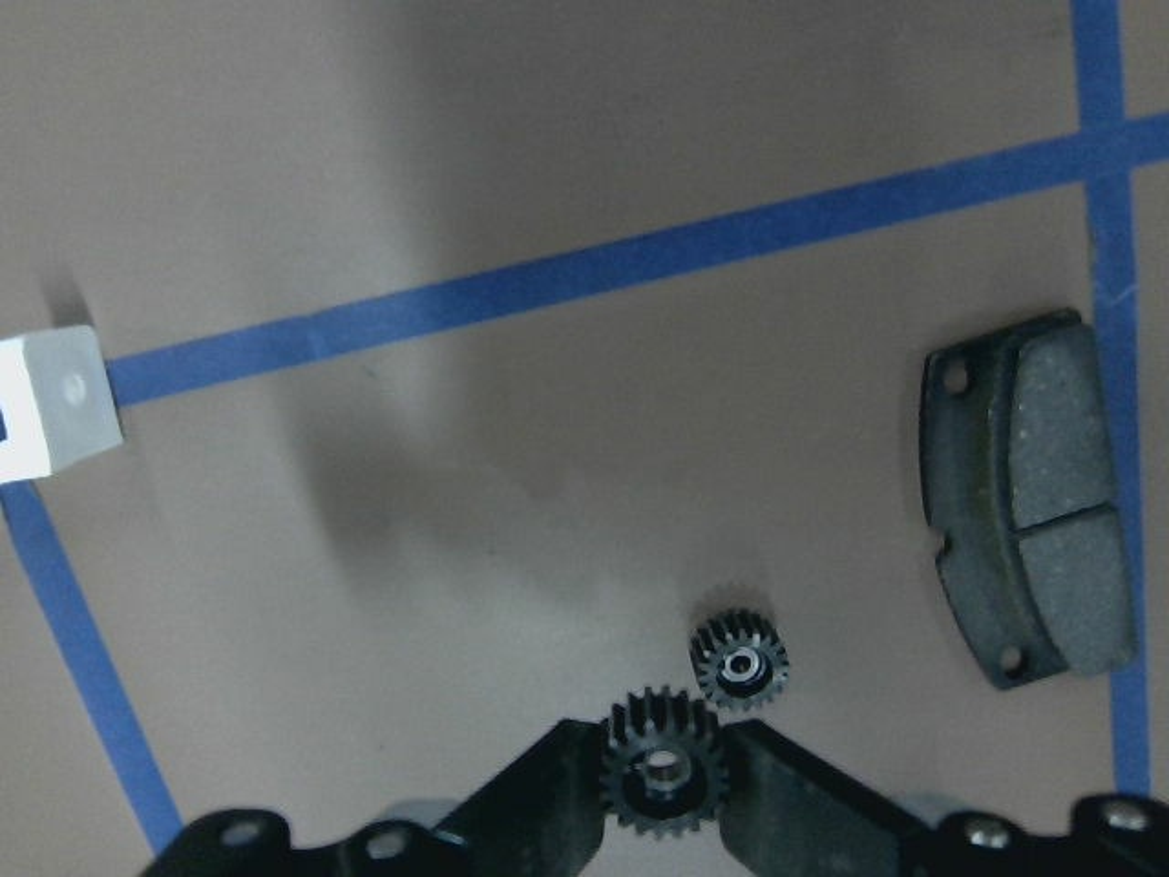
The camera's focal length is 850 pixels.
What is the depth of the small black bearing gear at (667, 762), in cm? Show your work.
Actual span ~ 1.9 cm
Endpoints: (603, 762), (724, 762)
Span in the image = 724 - 603 = 121 px
Depth = focal length * actual span / span in the image = 850 * 1.9 / 121 = 13.3 cm
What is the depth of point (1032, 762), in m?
0.222
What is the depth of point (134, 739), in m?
0.200
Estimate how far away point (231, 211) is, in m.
0.170
